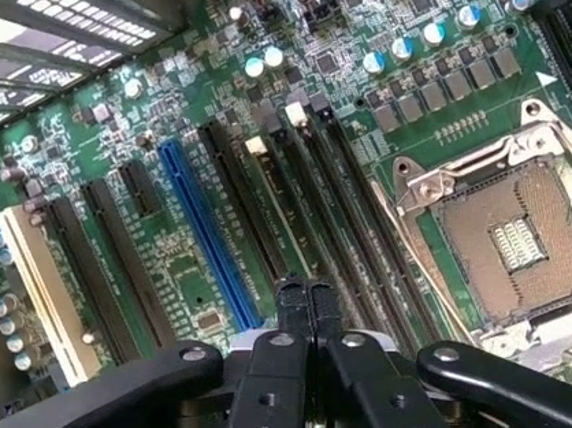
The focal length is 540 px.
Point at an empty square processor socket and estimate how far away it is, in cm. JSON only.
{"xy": [517, 238], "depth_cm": 21.9}
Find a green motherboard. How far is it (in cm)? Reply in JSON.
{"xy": [401, 19], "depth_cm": 22.5}
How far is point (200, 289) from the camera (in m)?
0.245
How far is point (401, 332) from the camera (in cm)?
22.4
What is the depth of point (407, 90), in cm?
22.5
